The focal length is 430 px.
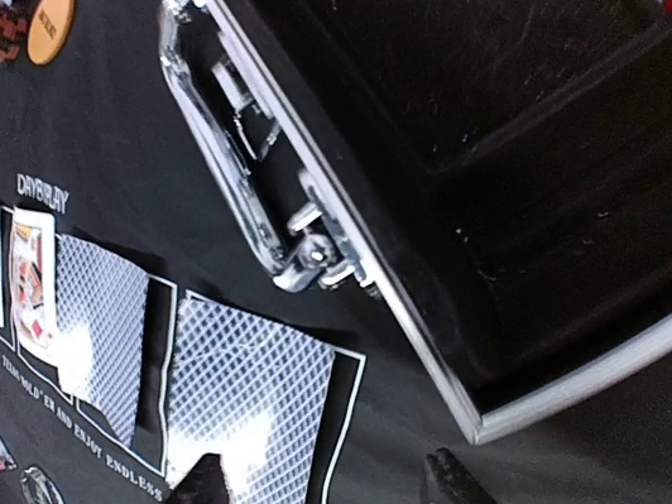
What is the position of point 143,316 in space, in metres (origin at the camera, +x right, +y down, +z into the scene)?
(-0.075, 0.025, 0.156)

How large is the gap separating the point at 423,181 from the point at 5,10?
27.9cm

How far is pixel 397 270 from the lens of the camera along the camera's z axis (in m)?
0.09

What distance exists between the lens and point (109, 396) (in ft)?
0.58

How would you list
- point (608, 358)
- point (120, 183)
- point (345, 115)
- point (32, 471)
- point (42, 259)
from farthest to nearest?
1. point (32, 471)
2. point (42, 259)
3. point (120, 183)
4. point (345, 115)
5. point (608, 358)

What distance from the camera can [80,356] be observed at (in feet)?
0.60

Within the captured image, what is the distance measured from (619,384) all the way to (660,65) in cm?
8.2

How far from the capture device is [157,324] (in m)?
0.16

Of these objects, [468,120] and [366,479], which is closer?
[468,120]

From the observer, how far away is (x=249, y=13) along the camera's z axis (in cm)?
9.3

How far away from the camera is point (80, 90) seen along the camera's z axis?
0.568 feet

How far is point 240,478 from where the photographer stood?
0.15m

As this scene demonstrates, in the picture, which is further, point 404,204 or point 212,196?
point 212,196

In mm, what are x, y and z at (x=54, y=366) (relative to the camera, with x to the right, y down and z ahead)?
(-160, 66, 203)

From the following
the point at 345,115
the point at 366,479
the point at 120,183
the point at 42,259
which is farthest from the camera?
the point at 42,259

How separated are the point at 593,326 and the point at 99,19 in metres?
0.23

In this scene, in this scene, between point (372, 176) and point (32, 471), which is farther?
point (32, 471)

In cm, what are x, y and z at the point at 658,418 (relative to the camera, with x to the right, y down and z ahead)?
(9.1, 4.6, 9.1)

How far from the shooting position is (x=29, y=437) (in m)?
0.24

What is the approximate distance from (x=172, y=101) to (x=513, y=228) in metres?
0.13

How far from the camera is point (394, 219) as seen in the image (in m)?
0.09

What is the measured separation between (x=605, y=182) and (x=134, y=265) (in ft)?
0.53

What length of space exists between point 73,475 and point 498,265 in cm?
27.2
